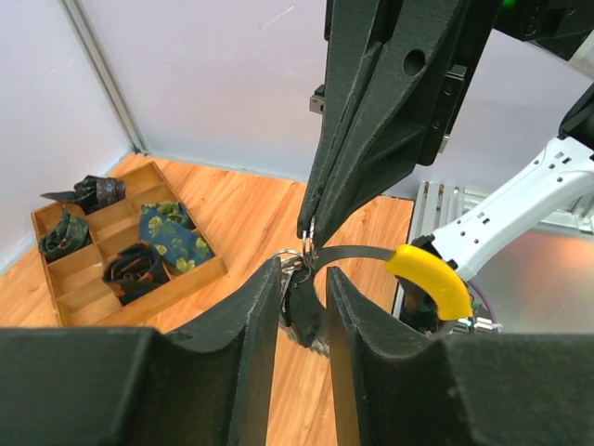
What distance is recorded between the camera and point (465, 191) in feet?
2.434

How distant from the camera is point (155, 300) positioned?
0.577m

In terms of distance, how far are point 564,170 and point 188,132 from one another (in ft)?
2.515

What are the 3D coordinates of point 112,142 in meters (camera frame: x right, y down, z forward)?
(-0.471, -0.207, 0.892)

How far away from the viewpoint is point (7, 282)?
0.661 m

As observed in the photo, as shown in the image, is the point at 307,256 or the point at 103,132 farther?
the point at 103,132

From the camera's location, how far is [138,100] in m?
0.859

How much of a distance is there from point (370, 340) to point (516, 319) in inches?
22.75

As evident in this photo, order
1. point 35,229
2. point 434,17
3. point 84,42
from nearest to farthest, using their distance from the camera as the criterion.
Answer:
point 434,17, point 35,229, point 84,42

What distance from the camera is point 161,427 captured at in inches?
1.49

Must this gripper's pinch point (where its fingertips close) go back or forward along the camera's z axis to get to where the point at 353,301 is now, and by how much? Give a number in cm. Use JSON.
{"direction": "back", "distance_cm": 4.9}

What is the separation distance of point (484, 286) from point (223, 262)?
43.3cm

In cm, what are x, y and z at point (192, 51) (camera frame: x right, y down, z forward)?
(-22.1, -35.1, 72.3)

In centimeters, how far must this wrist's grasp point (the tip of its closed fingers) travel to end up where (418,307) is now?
35.2

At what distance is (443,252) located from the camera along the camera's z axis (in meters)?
0.445

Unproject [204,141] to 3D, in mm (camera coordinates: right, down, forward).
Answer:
(-240, -207, 886)

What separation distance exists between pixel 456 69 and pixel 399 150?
44 mm

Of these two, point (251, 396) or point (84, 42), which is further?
point (84, 42)

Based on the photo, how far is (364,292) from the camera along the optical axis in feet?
1.956

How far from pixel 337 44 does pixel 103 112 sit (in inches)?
34.58

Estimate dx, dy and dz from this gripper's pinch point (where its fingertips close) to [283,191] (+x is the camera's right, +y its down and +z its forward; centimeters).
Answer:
(-4.0, -9.2, 63.1)

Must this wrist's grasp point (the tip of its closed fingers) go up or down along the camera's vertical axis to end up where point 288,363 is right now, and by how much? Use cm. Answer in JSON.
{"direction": "down", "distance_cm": 18.1}

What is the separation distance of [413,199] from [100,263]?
64.5cm

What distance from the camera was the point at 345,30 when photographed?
14.1 centimetres

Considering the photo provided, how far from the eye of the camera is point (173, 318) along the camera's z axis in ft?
1.930

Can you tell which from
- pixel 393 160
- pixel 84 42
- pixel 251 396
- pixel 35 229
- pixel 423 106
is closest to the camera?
pixel 251 396
